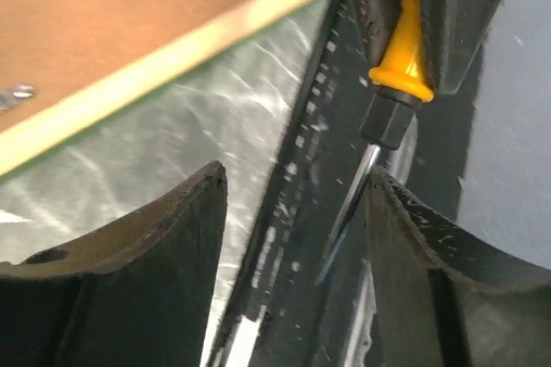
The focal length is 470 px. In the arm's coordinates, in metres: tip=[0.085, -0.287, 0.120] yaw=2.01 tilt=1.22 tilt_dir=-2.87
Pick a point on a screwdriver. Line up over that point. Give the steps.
Screwdriver: pixel (398, 77)
Going straight down, the gripper lands at: (224, 205)
Offset right in the image: about 0.011 m
Offset up in the image: about 0.019 m
Image right, in the arm's axes = (cos(yaw), sin(yaw)) = (cos(2.01), sin(2.01)) = (-0.425, 0.905)
Image up, in the arm's axes = (-sin(yaw), cos(yaw)) = (-0.905, -0.425)
Move = offset right * image right + offset up * image up = 0.011 * (-0.425, 0.905) + 0.019 * (-0.905, -0.425) = (-0.022, 0.002) m
Target = tip + move = (0.085, -0.287) + (-0.022, 0.002) = (0.063, -0.285) m
Length of the move = sqrt((-0.022)^2 + 0.002^2) = 0.022 m
Lined up before moving (within 0.02 m)? 0.022 >= 0.02, so no
